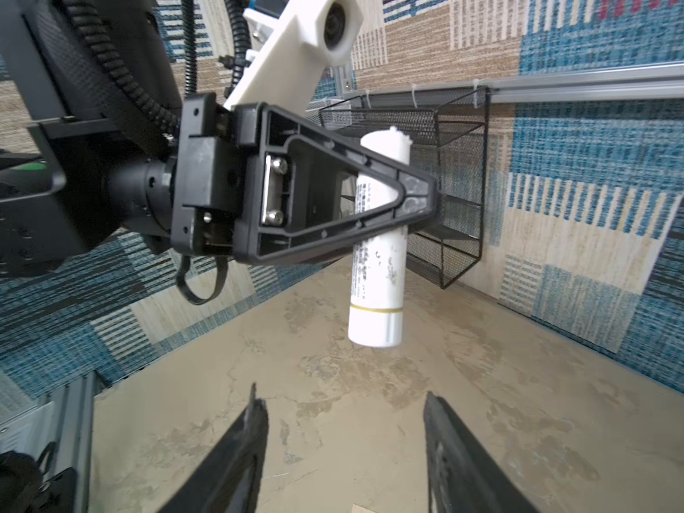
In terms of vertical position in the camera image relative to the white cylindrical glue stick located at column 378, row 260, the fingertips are further down.
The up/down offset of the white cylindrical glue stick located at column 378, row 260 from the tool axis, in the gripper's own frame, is 3 cm up.
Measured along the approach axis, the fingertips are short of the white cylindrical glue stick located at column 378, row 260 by 5 cm.
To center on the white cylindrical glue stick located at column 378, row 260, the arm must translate right.
